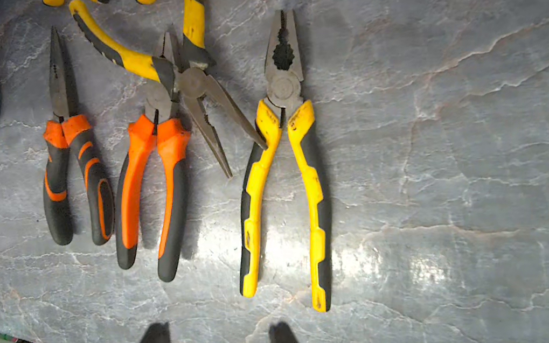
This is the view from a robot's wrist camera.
Give me the depth of the spot at pixel (532, 166). (Unit: mm) Answer: 222 mm
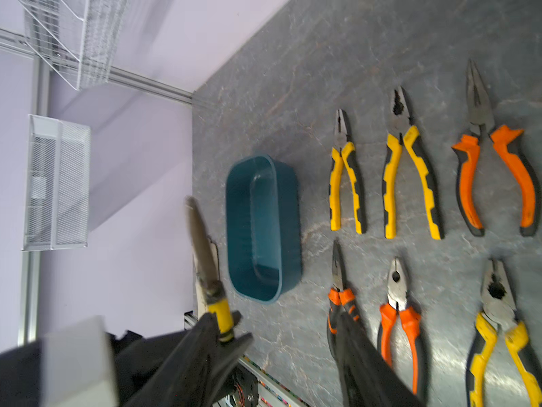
Give me the depth of the spot at pixel (256, 149). (Unit: mm) Answer: 517 mm
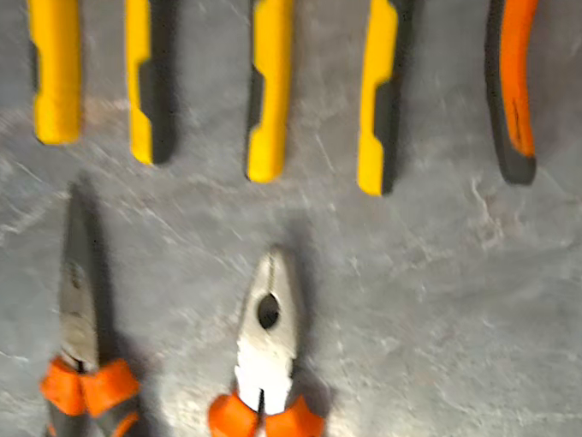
Give me the depth of the spot at pixel (298, 3). (Unit: mm) Answer: 208 mm
